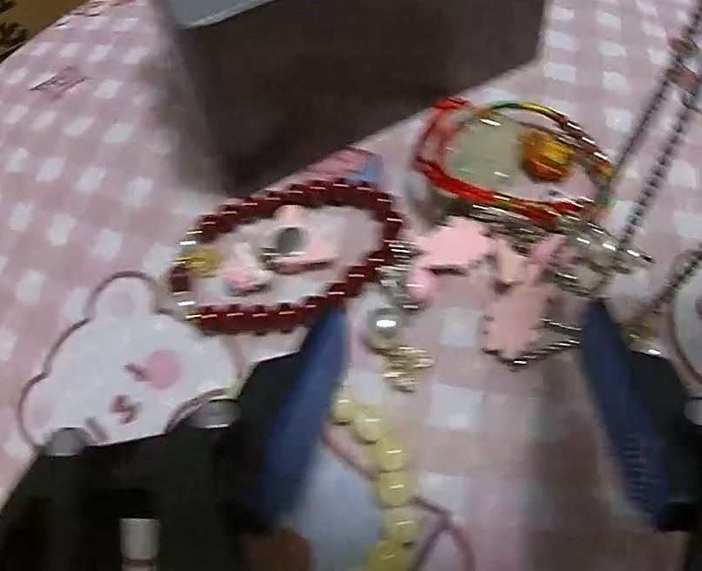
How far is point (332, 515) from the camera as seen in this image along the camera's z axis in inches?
4.92

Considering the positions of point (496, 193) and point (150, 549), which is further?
point (496, 193)

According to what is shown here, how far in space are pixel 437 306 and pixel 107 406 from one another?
0.101 metres

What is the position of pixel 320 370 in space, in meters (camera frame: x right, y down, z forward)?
(-0.006, 0.017, 0.108)

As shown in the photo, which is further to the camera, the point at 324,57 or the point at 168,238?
the point at 168,238

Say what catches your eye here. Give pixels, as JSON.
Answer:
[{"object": "dark red bead bracelet", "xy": [285, 266]}, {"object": "chain", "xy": [686, 101]}, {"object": "cream bead bracelet", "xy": [373, 518]}]

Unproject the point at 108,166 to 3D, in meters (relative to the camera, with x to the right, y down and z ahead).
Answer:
(-0.096, -0.041, 0.189)

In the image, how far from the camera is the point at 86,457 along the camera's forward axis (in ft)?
0.257

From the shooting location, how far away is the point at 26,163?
0.194 m

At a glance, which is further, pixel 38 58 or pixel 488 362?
pixel 38 58

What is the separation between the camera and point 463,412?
0.135m

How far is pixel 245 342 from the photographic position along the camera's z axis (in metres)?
0.151

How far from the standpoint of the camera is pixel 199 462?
0.250 feet

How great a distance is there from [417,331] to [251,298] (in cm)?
4.9

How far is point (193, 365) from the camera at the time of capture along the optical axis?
148mm

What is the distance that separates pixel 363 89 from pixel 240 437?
0.121 metres

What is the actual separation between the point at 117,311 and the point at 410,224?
9.7 cm

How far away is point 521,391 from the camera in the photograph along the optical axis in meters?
0.135
